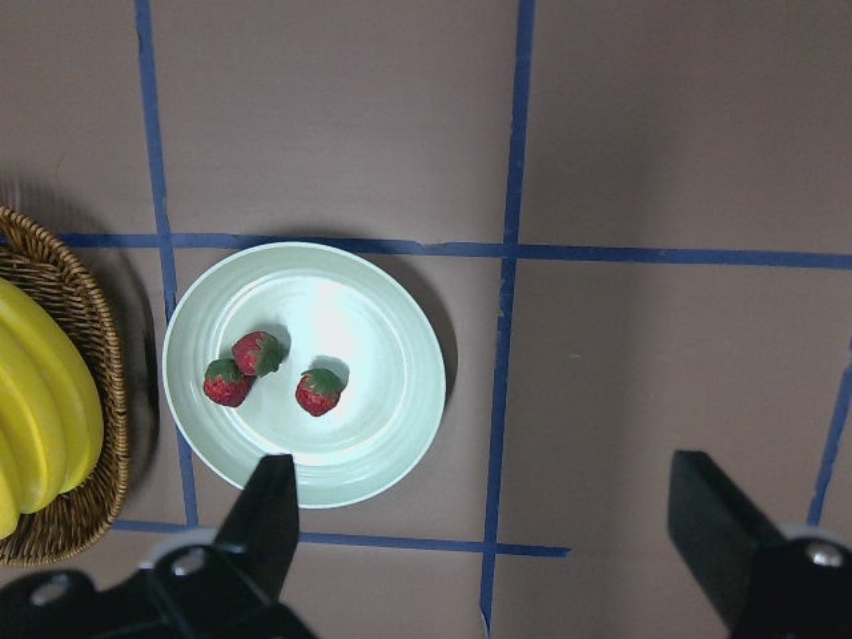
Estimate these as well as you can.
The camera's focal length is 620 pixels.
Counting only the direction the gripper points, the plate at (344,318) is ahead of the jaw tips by 10.7 in.
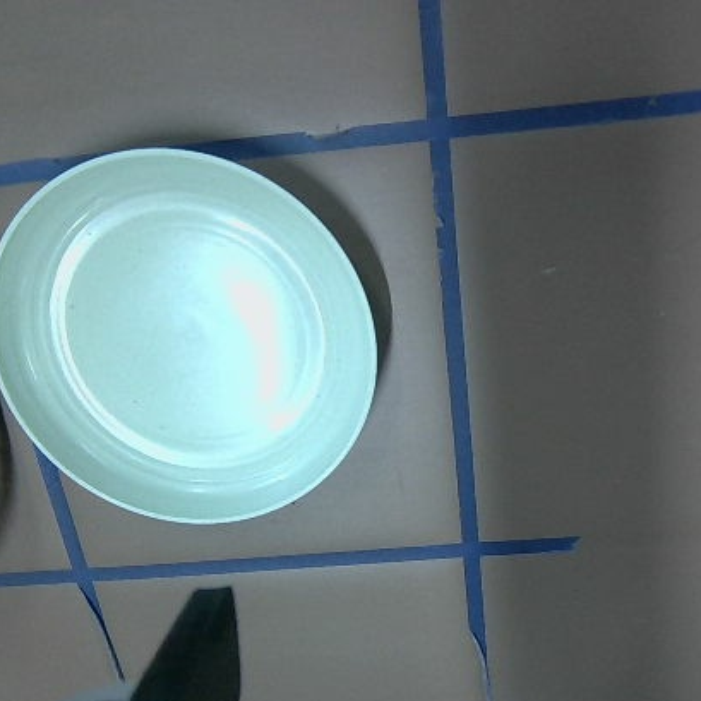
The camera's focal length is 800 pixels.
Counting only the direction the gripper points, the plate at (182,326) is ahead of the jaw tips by 10.4 in.
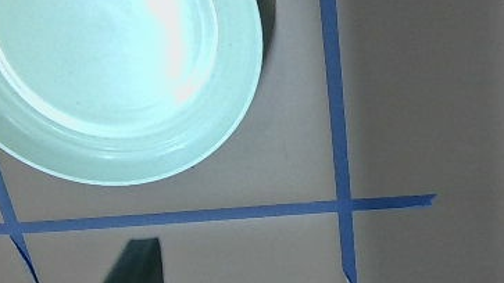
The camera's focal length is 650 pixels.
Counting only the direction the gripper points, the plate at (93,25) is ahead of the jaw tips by 9.4 in.
